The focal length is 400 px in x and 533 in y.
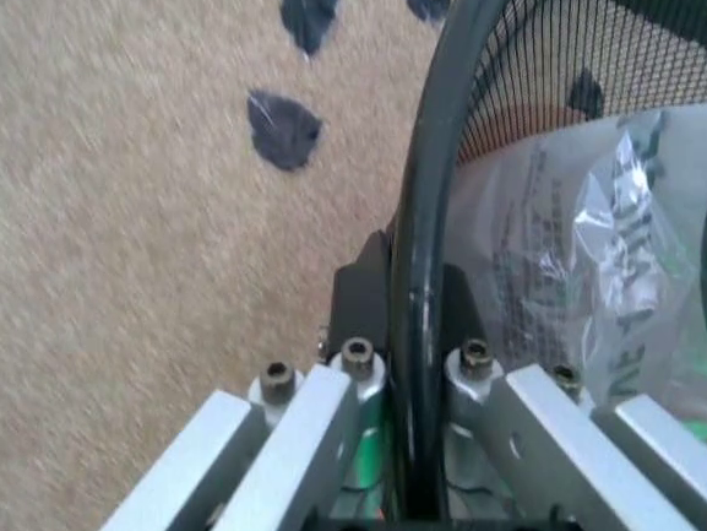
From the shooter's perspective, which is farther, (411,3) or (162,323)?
(411,3)

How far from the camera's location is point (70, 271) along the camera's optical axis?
28.3 cm

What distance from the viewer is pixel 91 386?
0.916 ft

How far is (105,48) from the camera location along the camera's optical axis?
302 mm

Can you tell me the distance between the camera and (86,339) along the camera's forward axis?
0.282 metres

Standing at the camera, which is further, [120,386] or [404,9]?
[404,9]

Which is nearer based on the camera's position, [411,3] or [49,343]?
[49,343]

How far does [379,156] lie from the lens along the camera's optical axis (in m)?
0.350

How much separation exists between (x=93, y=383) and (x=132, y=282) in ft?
0.190

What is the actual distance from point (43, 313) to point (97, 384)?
52 mm

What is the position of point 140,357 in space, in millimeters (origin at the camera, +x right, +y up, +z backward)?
(-155, -50, -289)

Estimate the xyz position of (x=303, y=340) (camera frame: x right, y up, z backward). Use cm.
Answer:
(-4.0, -4.5, -31.8)

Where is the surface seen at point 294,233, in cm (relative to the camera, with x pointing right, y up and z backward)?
(-4.8, 2.0, -32.5)

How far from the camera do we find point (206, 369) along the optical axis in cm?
29.9

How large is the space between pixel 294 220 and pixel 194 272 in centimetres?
8.3

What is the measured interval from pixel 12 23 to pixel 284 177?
0.690ft

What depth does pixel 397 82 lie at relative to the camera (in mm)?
362

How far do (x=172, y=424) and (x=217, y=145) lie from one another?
16.3cm

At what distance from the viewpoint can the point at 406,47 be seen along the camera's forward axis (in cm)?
36.8

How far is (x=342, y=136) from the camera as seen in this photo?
344 millimetres

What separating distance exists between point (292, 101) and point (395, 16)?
0.121 metres
